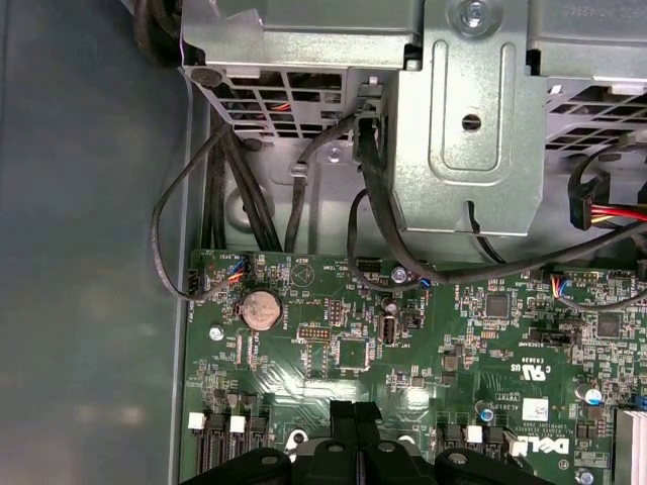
camera depth of the board located at [405, 354]: 20.9 centimeters
viewer distance to the metal drive cage located at [456, 121]: 12.8 centimeters
the point at [631, 58]-the point at [33, 442] closer to camera: The point at [33, 442]
the point at [305, 191] farther than the point at [26, 438] by: 12.2 centimeters
the point at [547, 293] distance from viewpoint: 20.8 centimeters
range to the point at [565, 18]: 12.8 centimeters
depth of the point at [597, 114]: 16.1 centimeters
d(the metal drive cage located at [456, 121], the board located at [405, 354]): 12.6 centimeters
